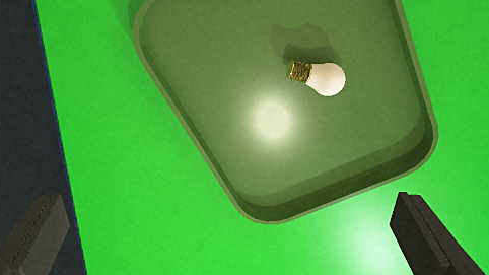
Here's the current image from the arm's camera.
Counting only the direction the gripper points, the tray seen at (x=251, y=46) is ahead of the jaw tips by two hundred thirty-six millimetres.
To reach the bulb, the hand has to go right.
In the left-right direction, the tray is displaced from the claw by twenty millimetres to the right.
